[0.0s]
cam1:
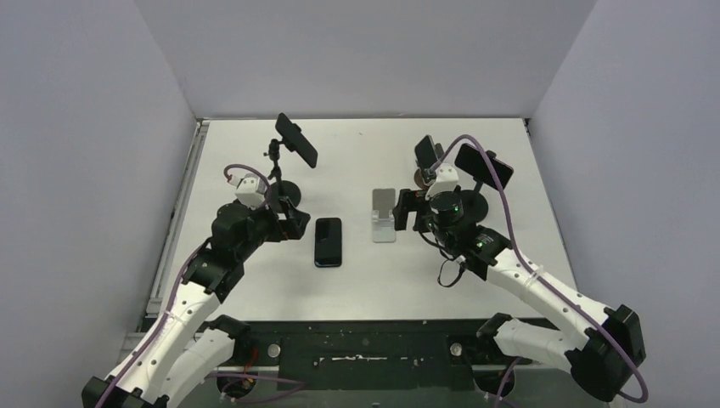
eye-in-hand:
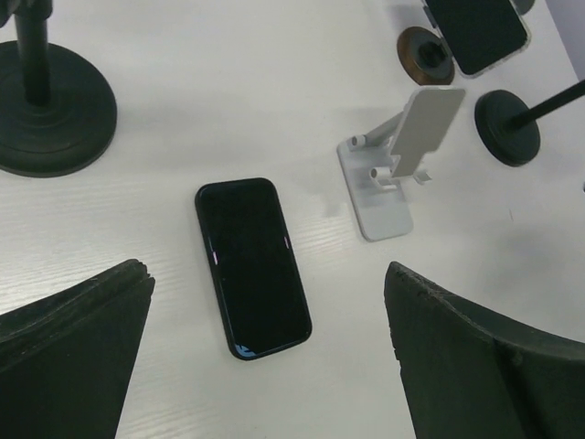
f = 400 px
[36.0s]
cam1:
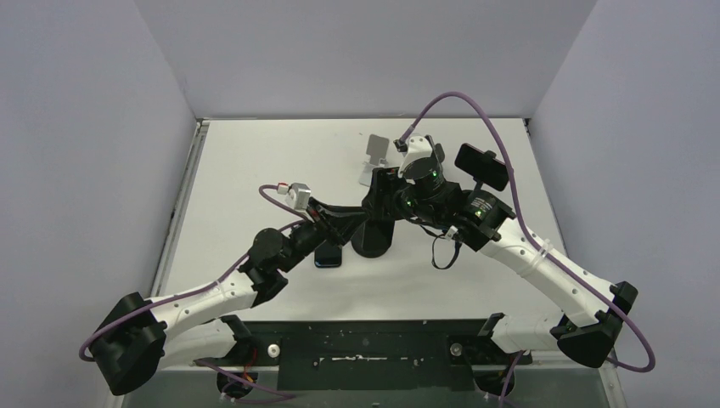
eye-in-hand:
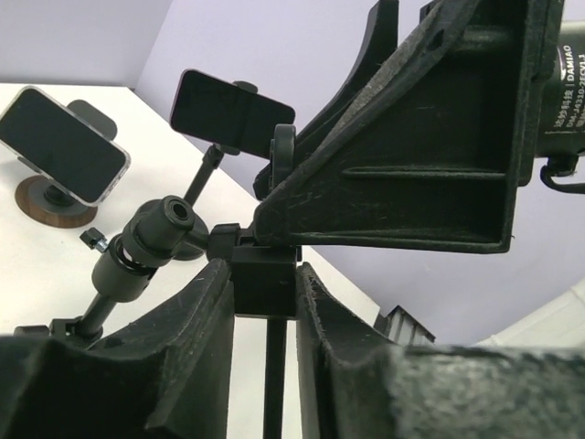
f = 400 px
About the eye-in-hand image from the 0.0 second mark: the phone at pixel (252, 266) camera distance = 33.8 cm
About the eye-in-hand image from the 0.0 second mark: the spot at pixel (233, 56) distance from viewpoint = 40.0 cm
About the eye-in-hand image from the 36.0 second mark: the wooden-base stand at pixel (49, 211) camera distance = 45.7 cm
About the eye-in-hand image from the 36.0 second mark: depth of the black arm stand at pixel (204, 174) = 51.8 cm
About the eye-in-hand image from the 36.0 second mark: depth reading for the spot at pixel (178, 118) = 43.6 cm
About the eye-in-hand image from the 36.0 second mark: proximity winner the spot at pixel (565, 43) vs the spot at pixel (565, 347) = The spot at pixel (565, 43)
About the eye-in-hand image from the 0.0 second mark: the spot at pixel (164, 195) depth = 33.1 cm
